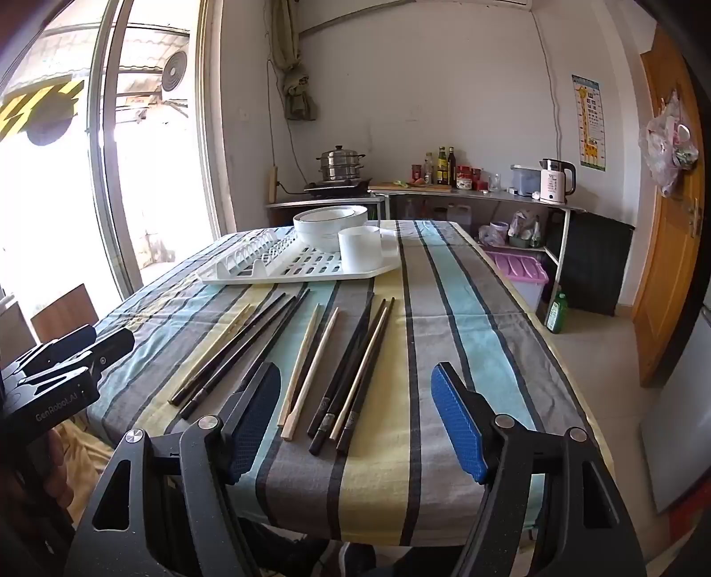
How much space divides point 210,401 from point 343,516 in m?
0.16

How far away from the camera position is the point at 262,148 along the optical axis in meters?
1.43

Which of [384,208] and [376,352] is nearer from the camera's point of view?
[376,352]

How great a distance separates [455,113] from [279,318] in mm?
1765

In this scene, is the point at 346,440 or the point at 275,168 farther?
the point at 275,168

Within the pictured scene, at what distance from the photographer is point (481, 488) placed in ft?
0.44

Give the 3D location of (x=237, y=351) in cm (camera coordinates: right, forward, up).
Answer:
(-12.8, 28.0, -6.0)

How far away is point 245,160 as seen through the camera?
1.34 metres

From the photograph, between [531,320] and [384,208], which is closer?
[531,320]

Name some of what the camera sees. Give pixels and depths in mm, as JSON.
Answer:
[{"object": "green bottle", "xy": [557, 313], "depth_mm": 1238}, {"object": "purple bin", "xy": [518, 271], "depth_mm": 1317}]

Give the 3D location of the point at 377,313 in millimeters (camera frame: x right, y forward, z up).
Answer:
(29, 338, -19)

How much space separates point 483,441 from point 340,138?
201.0 cm

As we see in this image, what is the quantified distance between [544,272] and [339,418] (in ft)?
5.12

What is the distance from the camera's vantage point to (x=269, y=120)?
1426mm

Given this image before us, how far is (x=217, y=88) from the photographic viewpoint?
1008mm

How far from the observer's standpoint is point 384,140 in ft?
5.32

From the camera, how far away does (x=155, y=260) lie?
309.9 cm

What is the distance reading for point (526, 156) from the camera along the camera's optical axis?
1.33 meters
